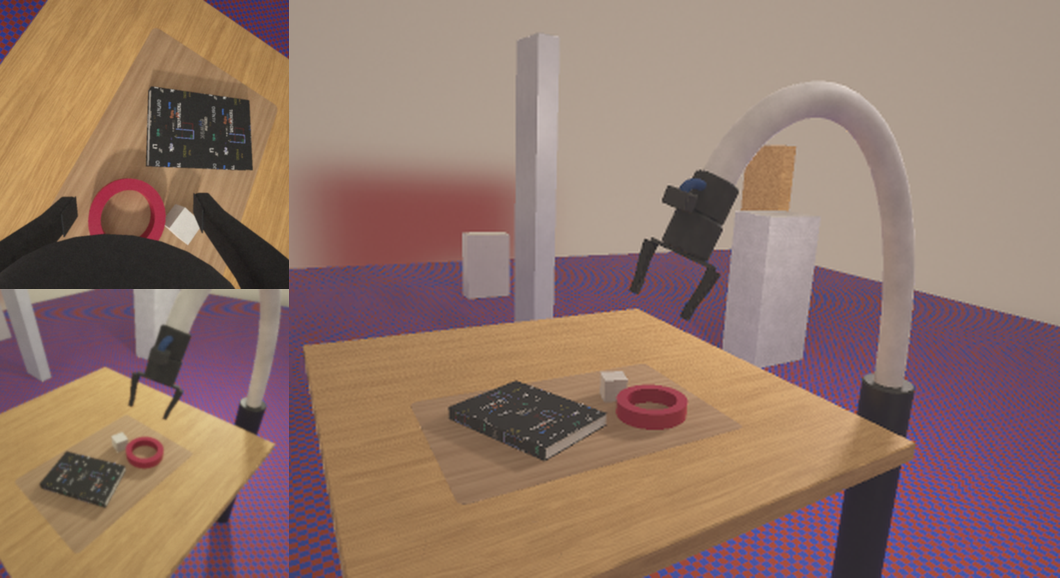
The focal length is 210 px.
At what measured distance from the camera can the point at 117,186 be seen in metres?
0.289

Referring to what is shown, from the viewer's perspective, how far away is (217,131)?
13.63 inches

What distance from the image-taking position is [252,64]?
40.9cm

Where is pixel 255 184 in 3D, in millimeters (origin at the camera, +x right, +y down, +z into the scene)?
(202, 72, 372)

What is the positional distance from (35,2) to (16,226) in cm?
113.6

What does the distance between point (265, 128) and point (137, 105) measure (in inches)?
9.98

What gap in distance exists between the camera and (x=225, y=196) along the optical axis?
1.159 ft

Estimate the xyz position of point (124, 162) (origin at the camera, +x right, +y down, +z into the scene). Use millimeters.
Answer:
(-31, 28, 320)

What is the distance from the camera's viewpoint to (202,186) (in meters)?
0.345

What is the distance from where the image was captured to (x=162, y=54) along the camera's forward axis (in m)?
0.363

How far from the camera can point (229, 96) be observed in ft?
1.262

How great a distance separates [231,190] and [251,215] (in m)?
0.059

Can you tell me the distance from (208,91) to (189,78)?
1.68 inches

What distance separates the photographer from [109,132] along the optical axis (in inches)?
12.66

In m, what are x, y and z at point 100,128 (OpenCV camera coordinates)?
(-0.068, -0.025, 0.319)

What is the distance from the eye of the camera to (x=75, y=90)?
0.318 m
